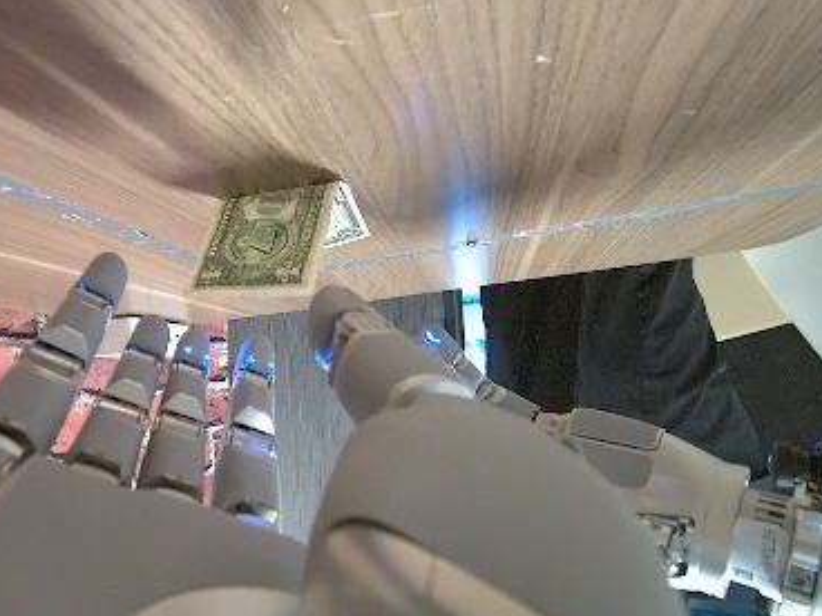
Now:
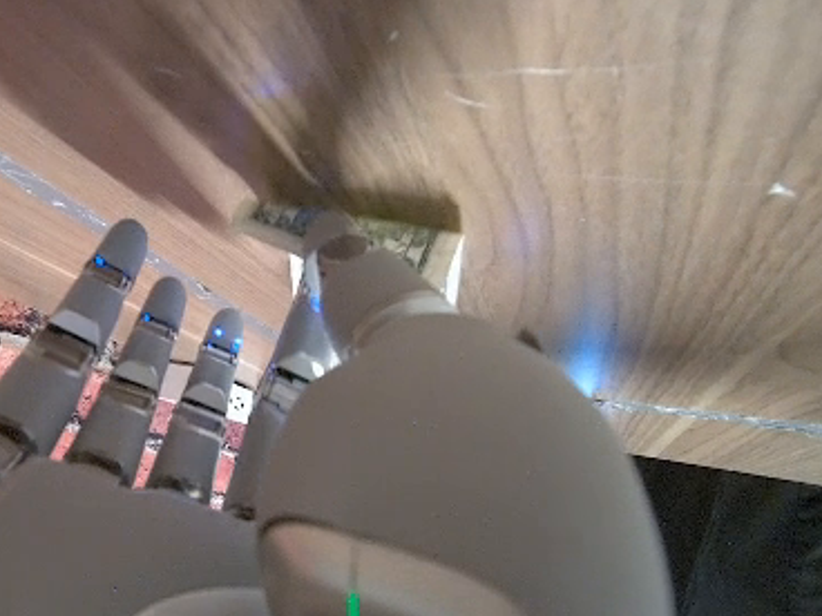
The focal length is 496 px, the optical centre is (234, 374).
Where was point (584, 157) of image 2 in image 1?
[422, 62]
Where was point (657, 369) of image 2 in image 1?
[506, 203]
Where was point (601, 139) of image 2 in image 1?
[430, 48]
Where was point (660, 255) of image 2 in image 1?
[485, 117]
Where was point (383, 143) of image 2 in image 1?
[286, 82]
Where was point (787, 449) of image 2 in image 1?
[608, 242]
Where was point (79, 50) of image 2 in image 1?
[42, 57]
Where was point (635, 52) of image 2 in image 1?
out of view
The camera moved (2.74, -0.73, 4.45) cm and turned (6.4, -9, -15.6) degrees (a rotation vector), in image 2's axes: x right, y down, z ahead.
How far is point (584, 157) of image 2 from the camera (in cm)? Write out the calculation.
In image 1: (422, 62)
Lens distortion: small, but non-square pixels can throw off triangulation
Depth by eye: about 11.3 cm
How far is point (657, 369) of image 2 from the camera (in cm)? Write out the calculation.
In image 1: (506, 203)
Lens distortion: small, but non-square pixels can throw off triangulation
Depth by eye: about 23.5 cm
